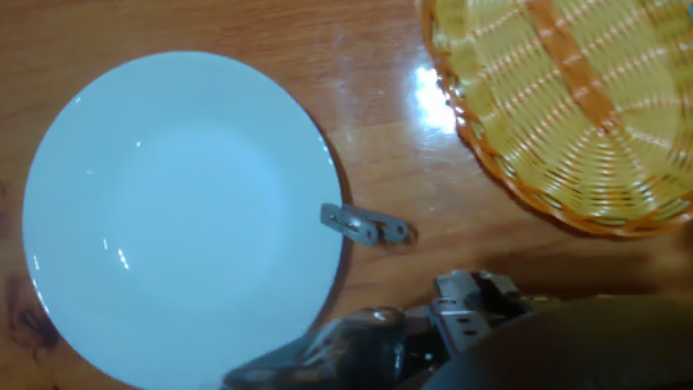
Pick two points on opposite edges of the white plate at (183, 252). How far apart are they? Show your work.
Real size ≈ 20.5 cm
Edges: (44, 305), (317, 131)
Size in the image = √((317 - 44)² + (305 - 131)²) = 324 px
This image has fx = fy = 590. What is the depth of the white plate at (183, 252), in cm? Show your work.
Depth = focal length · real size / size in the image = 590 · 20.5 / 324 = 37.3 cm
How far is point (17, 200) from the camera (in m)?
0.416
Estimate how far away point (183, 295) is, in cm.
38.9
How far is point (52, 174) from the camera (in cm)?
37.8
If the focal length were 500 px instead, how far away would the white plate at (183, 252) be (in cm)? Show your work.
Depth = focal length · real size / size in the image = 500 · 20.5 / 324 = 31.6 cm
